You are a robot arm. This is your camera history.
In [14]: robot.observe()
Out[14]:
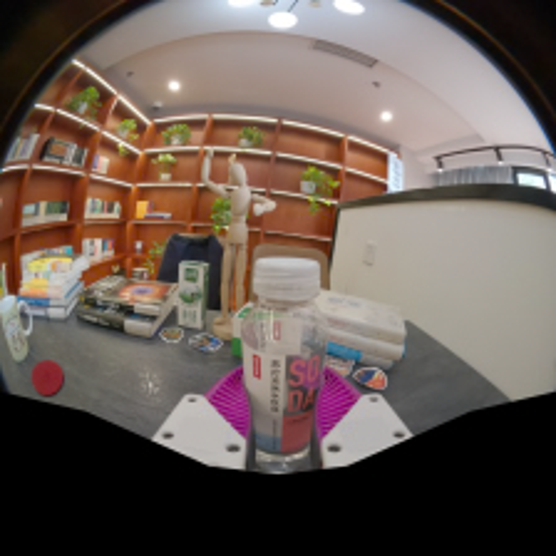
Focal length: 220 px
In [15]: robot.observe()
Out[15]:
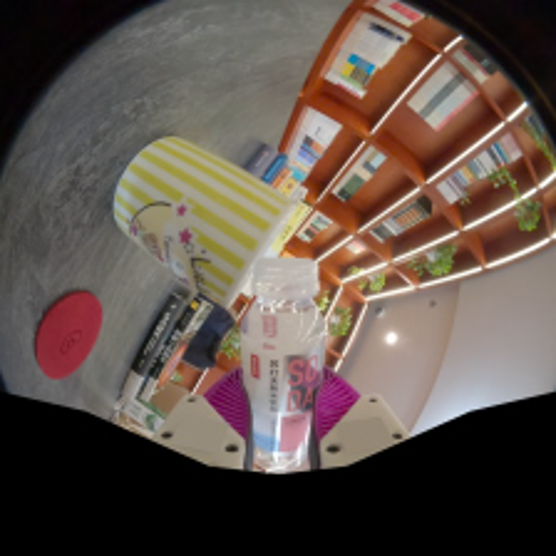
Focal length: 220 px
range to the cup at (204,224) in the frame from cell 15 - 9.0 centimeters
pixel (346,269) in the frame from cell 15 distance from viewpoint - 272.3 centimeters
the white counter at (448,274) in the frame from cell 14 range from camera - 45.1 centimeters
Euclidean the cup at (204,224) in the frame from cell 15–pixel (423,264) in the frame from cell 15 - 191.9 centimeters
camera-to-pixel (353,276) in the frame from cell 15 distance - 237.6 centimeters
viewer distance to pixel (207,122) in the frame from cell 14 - 185.0 centimeters
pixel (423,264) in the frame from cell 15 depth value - 154.2 centimeters
